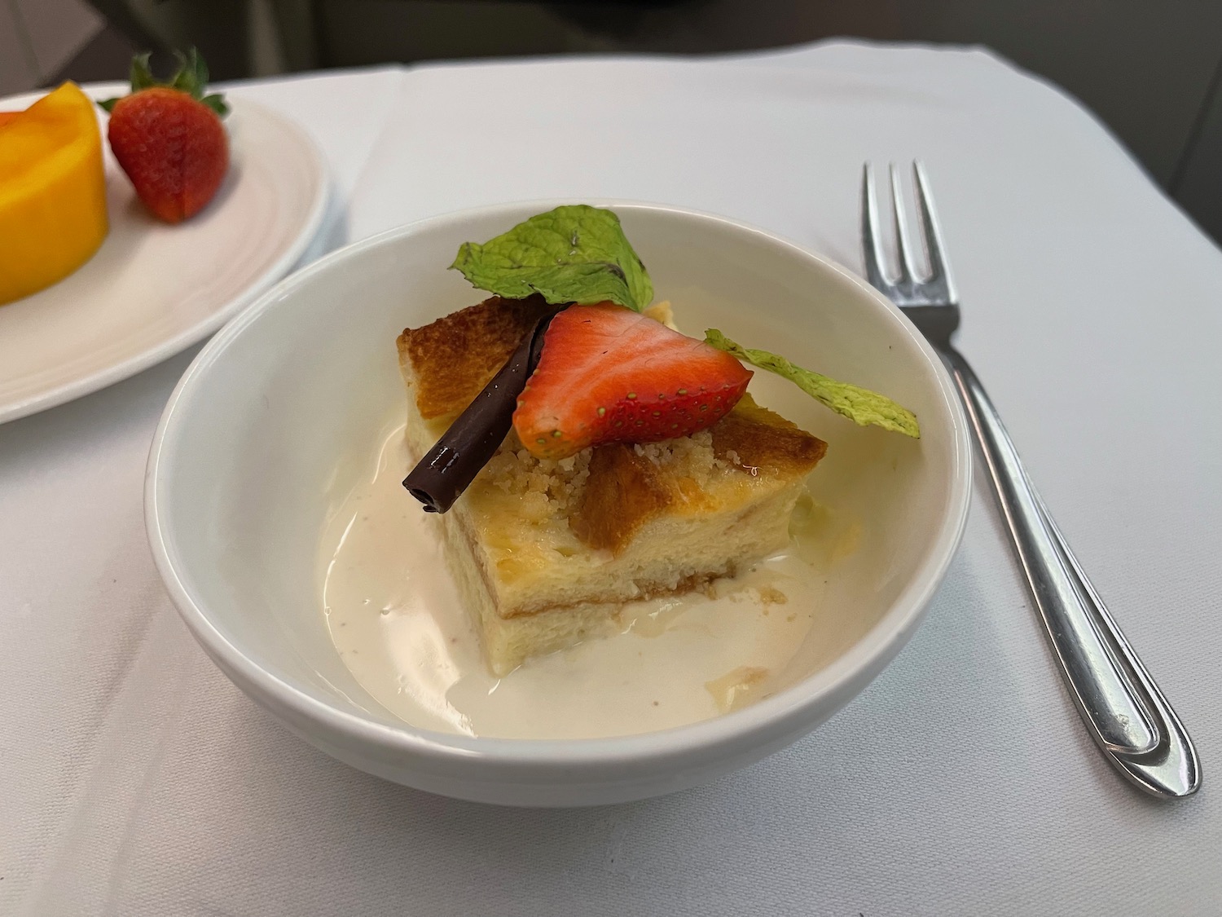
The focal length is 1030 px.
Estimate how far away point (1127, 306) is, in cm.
23.2
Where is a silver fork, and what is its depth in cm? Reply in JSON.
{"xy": [1033, 530], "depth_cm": 18.0}
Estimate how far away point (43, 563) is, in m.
0.180
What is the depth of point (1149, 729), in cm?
15.2
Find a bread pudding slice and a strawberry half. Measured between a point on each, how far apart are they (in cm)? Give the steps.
Bread pudding slice: at (593, 499), depth ≈ 16.9 cm
Strawberry half: at (621, 383), depth ≈ 16.1 cm
Gap in the image plane ≈ 1.9 cm
Depth gap = 16.9 - 16.1 = 0.8 cm
Distance = √(gap in the image plane² + depth gap²) = √(1.9² + 0.8²) = 2.1 cm
